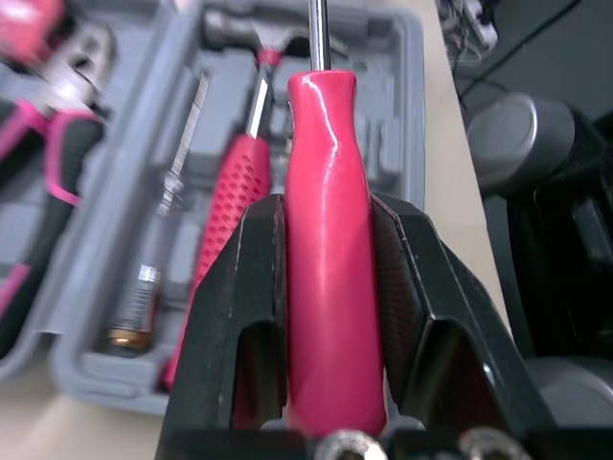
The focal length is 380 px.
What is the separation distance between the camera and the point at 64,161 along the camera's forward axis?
0.15 metres

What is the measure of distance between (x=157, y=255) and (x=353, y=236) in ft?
0.32

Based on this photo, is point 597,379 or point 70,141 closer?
point 70,141

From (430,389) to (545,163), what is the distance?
0.34 m

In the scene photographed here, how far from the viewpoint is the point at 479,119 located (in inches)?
15.20

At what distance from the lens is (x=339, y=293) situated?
74mm

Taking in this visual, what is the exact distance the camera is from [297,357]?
0.239 feet

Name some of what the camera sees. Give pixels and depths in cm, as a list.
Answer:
- screwdriver (326,248): 7.8 cm

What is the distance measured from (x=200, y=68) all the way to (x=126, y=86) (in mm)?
35

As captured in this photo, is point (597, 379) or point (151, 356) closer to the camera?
point (151, 356)

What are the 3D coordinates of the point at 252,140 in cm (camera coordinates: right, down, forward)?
(-2.3, -3.7, 15.7)

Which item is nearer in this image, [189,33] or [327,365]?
[327,365]

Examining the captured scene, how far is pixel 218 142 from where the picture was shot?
15.7 cm

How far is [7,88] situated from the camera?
0.571 feet

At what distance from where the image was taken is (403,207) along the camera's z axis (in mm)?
80

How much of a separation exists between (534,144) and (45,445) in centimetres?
38.1

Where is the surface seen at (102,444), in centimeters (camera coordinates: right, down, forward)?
(-7.3, 7.6, 13.2)

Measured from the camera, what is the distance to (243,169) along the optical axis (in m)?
0.15
